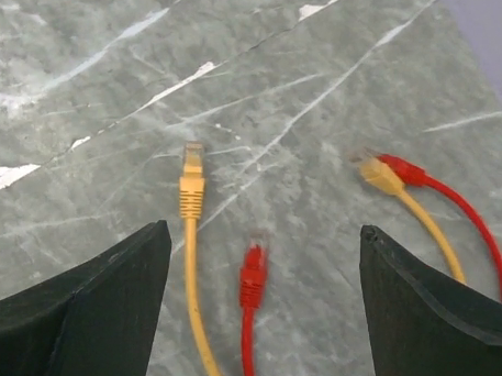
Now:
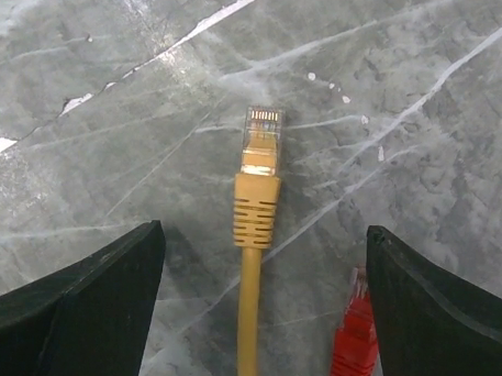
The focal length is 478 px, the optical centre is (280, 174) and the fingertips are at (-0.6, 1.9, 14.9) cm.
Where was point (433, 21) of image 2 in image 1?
[281, 96]
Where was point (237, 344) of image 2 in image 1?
[186, 286]
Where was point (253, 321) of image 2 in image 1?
[193, 270]
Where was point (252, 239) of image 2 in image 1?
[191, 213]
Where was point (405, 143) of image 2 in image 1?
[272, 160]
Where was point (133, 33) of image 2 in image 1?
[115, 102]
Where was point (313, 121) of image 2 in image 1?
[220, 150]
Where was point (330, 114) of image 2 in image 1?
[229, 146]
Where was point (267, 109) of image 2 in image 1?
[195, 142]
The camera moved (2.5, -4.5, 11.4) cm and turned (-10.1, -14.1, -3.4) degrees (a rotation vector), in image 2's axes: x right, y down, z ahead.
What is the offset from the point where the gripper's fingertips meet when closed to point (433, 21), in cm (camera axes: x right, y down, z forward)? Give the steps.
Match in image 1: (281, 96)
Lens distortion: small
Corrected for the turn = (281, 96) rotated by (10.1, 14.1, 3.4) degrees = (412, 5)
Parallax in x = 412 - 433 = -21 px
Pixels from centre = 412 - 280 = 132 px
Depth = (focal length * move right - pixels from centre * move ahead) / parallax = (478 * 2.5 - 132 * 11.4) / (-21) = (1195 - 1504.8) / (-21) = -309.8 / (-21) = 14.8 cm
Right of the camera = (x - centre x) * depth / focal length = (433 - 280) * 14.8 / 478 = 4.7 cm
Down from the camera = (y - centre y) * depth / focal length = (21 - 174) * 14.8 / 478 = -4.7 cm
From the fingertips = (right, down, depth) - fingertips = (4.7, -4.7, 14.8) - (-0.6, 1.9, 14.9) = (5.3, -6.6, -0.1) cm
Between the fingers? no
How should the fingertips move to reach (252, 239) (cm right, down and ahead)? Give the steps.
Match in image 1: (191, 213)
Lens distortion: small
Corrected for the turn = (191, 213) rotated by (10.1, 14.1, 3.4) degrees = (310, 126)
Parallax in y = 126 - 239 = -113 px
Pixels from centre = 126 - 174 = -48 px
Depth = (focal length * move down - pixels from centre * move ahead) / parallax = (478 * (-4.5) - (-48) * 11.4) / (-113) = (-2151 - (-547.2)) / (-113) = -1603.8 / (-113) = 14.2 cm
Right of the camera = (x - centre x) * depth / focal length = (252 - 280) * 14.2 / 478 = -0.8 cm
Down from the camera = (y - centre y) * depth / focal length = (239 - 174) * 14.2 / 478 = 1.9 cm
From the fingertips = (right, down, depth) - fingertips = (-0.8, 1.9, 14.2) - (-0.6, 1.9, 14.9) = (-0.2, 0.0, -0.7) cm
Between the fingers? yes
